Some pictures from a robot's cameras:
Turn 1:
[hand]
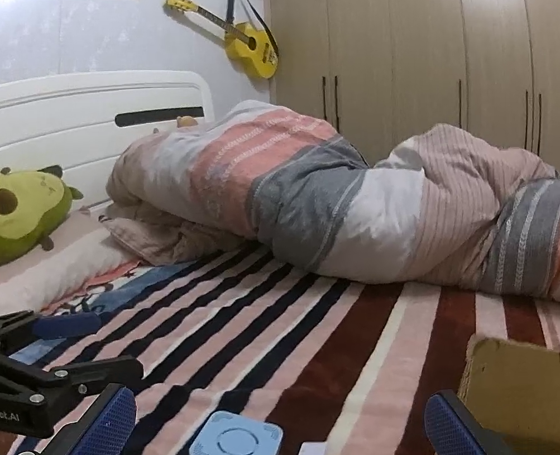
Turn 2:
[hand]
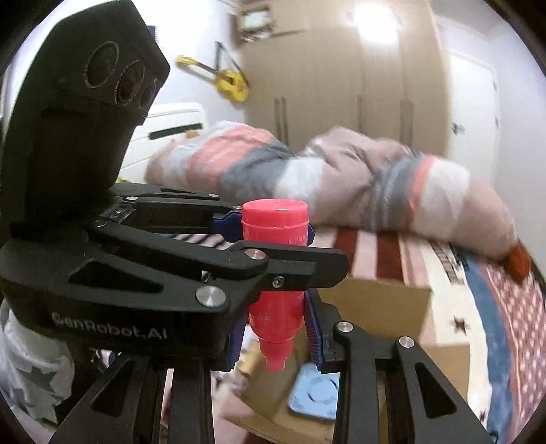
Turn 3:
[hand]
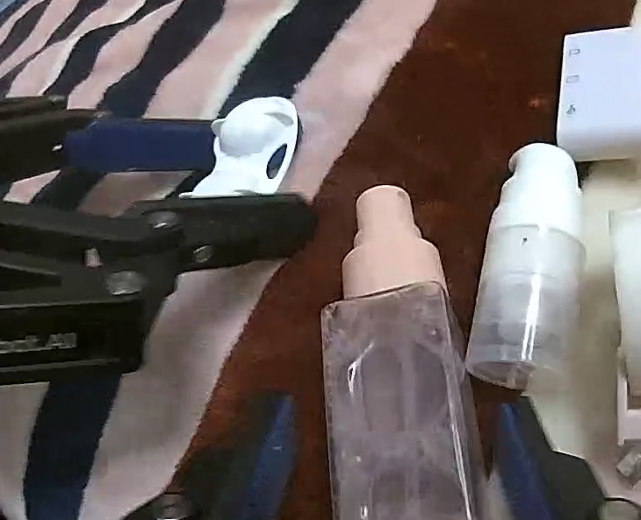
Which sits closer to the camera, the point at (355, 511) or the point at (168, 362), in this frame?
The point at (355, 511)
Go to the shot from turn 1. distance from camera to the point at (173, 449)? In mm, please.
About 304 millimetres
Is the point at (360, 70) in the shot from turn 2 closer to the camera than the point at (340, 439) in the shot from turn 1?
No
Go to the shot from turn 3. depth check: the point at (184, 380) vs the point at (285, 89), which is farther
The point at (285, 89)
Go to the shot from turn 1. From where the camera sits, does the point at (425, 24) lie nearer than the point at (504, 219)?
No
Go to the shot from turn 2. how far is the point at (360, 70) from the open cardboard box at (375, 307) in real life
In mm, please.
About 2102 millimetres
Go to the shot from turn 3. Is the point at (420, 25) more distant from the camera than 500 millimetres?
No
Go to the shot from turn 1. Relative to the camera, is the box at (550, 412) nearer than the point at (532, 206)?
Yes
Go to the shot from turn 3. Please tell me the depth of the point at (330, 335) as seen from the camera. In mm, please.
About 115 millimetres
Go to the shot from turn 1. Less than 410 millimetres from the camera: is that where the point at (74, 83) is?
No
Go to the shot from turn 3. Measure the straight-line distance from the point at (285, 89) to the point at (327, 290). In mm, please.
About 88 millimetres
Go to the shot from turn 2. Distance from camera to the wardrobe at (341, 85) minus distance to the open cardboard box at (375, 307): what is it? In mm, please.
About 1341 millimetres
